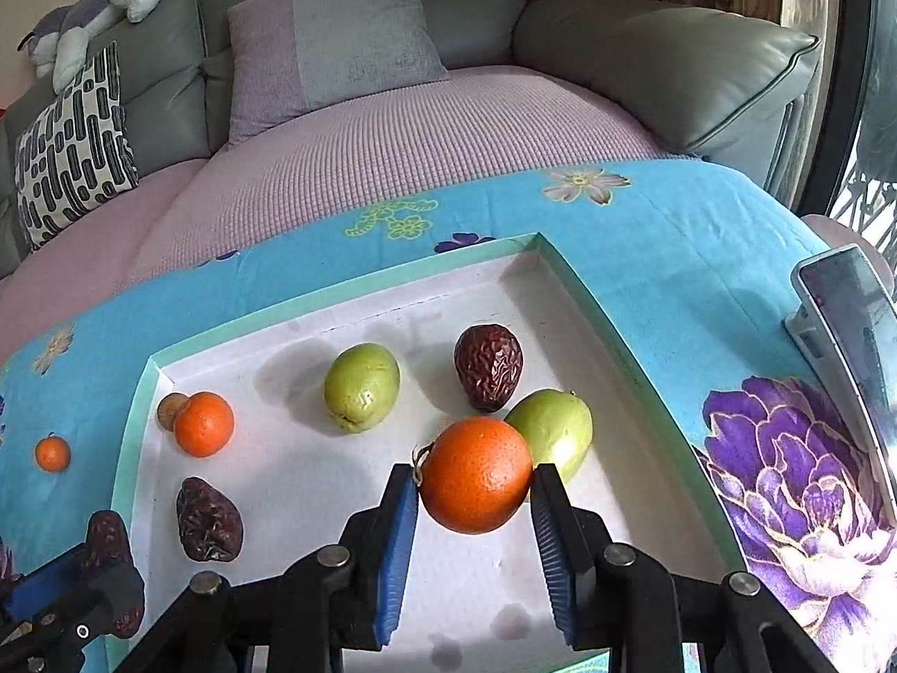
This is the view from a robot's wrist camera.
Which side of the green fruit seen at 361,382, right or left, should a spoon go if it must sit between the green fruit seen at 361,382 and the wrinkled brown date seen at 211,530 in the picture?
1. left
2. right
Answer: 1
In a y-up frame laid over the photo, is the y component of the offset vector from the wrinkled brown date toward the small orange seen at 203,423 negative or positive?
1. positive
2. negative
Answer: 1
Hit the wrinkled brown date from its right side, as seen in the image: would it move toward the picture's middle?
1. no
2. yes
Answer: 1
Measuring in pixels up from the bottom edge of the photo, is the wrinkled brown date at a lesser height than the small orange seen at 203,423?
1. yes
2. no
Answer: 1
Working left-to-right across the frame, which of the small orange seen at 203,423 and the green fruit seen at 361,382 gets handled last, the small orange seen at 203,423 or the green fruit seen at 361,382?
1. the small orange
2. the green fruit
Answer: 2
To hide the small orange seen at 203,423, which half of the photo should you cover, the right or left?
1. right
2. left
Answer: 2
